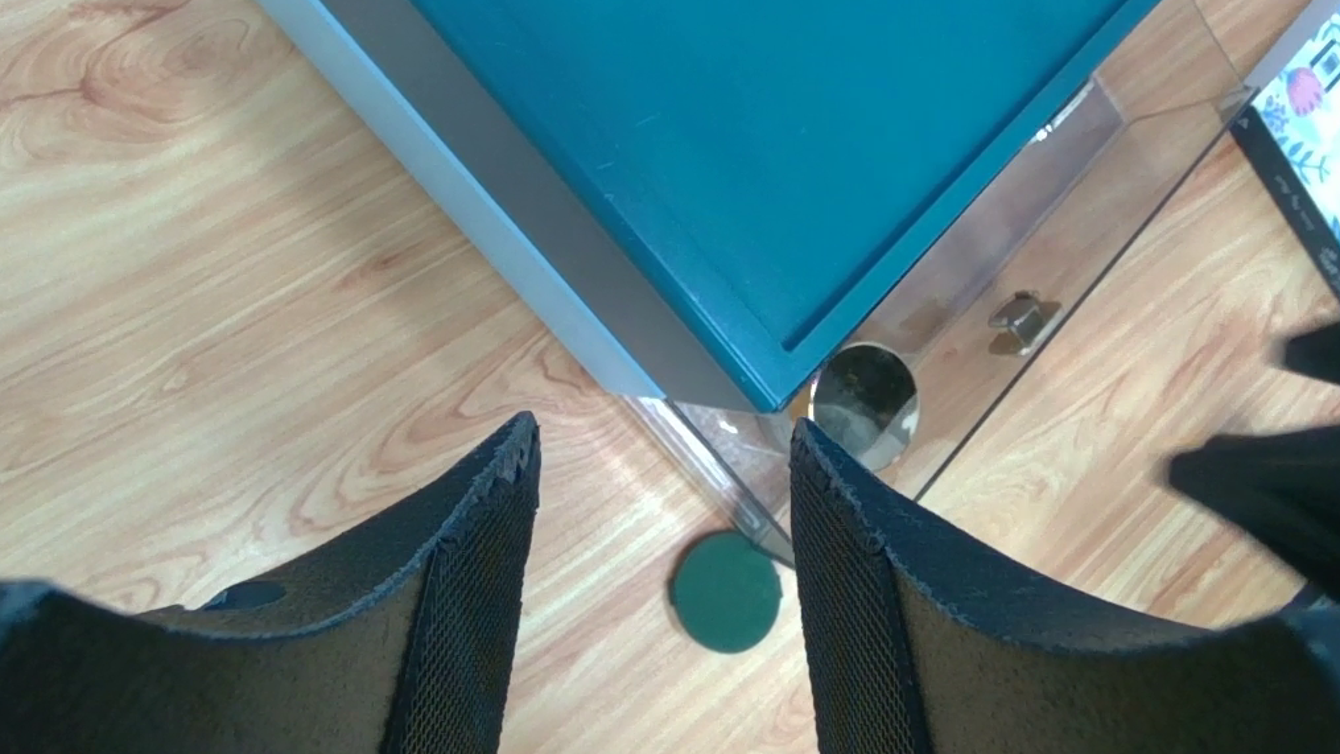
Calling sorted(objects, key=lambda o: o.y) on pixel coordinates with y pointing down, which is last, the teal lid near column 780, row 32 or the green disc?
the green disc
If the photo is trimmed a little at a time from the top, which of the green disc or the teal lid gets cut off first?
the teal lid
